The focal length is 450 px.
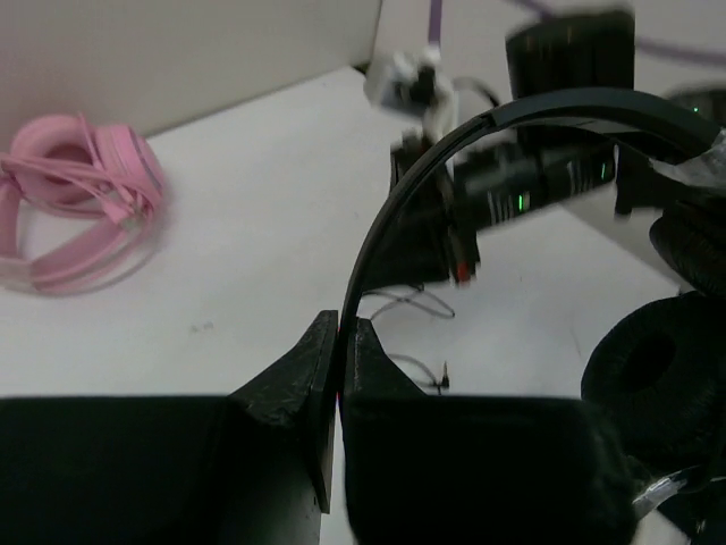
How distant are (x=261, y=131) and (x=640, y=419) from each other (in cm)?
66.5

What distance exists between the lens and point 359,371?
0.313 ft

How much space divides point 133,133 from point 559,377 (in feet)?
1.870

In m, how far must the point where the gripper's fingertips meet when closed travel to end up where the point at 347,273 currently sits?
0.410

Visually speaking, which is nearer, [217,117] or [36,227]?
[36,227]

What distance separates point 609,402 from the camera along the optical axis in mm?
168

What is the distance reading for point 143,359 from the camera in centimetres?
44.6

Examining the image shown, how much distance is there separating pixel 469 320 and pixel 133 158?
0.430 meters

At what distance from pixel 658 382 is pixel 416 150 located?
0.204 m

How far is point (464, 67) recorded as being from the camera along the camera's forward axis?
0.766 m

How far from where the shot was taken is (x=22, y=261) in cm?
43.2

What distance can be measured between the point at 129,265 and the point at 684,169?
1.725 feet

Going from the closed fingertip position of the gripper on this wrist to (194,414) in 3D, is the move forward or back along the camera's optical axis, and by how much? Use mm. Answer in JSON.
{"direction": "back", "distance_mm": 115}

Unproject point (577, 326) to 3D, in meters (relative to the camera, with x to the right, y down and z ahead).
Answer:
(0.277, 0.064, 0.571)

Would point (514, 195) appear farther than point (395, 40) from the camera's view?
No

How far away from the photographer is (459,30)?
0.735 m

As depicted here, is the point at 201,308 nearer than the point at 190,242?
Yes

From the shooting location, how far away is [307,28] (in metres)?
0.727

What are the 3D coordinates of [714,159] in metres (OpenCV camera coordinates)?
(0.096, -0.032, 0.121)

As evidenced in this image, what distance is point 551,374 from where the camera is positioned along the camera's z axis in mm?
521

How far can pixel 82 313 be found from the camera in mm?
463

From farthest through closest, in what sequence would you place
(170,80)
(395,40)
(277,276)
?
(395,40) → (170,80) → (277,276)

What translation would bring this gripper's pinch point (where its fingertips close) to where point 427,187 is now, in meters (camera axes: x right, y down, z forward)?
(0.049, -0.076, 0.149)

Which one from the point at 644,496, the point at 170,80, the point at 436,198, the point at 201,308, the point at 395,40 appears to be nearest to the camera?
the point at 644,496

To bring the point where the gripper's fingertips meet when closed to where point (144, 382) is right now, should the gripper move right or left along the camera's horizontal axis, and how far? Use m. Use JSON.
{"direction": "left", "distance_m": 0.207}

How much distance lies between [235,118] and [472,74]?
0.406 meters

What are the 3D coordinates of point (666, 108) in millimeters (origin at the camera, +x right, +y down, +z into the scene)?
(80, -44, 116)
